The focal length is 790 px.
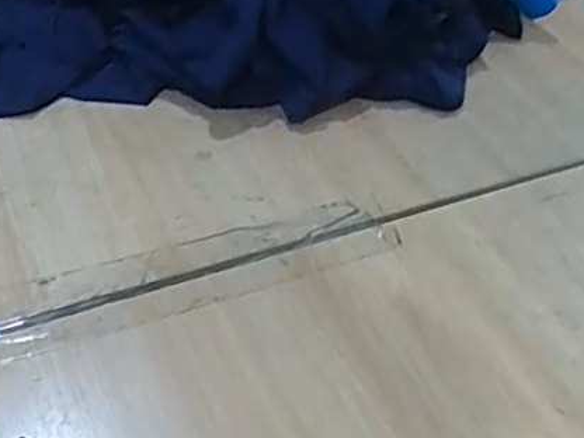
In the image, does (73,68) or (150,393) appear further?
(73,68)

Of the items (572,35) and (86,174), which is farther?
(572,35)

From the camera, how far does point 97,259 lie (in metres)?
0.574

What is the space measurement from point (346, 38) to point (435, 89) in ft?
0.336

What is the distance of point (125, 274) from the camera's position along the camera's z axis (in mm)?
571

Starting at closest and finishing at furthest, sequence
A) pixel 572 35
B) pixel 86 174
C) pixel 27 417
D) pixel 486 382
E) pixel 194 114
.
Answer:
pixel 27 417, pixel 486 382, pixel 86 174, pixel 194 114, pixel 572 35

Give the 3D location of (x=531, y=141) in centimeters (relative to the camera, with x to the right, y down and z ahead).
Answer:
(22.3, -7.4, 76.3)

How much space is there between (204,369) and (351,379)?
9.8 cm

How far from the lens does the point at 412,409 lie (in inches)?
20.87

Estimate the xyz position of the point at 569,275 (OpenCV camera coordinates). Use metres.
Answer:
(0.212, 0.043, 0.637)

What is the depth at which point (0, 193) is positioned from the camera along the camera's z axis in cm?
60.7

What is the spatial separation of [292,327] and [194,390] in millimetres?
86

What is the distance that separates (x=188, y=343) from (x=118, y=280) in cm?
7.4

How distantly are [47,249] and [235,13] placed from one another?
10.41 inches

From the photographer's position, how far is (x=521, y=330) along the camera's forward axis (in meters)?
0.594

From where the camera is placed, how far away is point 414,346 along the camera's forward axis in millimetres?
566

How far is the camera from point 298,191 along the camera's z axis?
652 mm

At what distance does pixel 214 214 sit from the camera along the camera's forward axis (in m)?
0.621

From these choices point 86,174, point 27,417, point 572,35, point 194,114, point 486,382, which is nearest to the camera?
point 27,417

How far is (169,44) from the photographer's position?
69.6 cm

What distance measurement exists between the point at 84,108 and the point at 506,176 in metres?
0.376

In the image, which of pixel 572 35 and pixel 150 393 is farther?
pixel 572 35

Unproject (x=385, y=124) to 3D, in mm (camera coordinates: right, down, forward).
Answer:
(85, -88, 735)
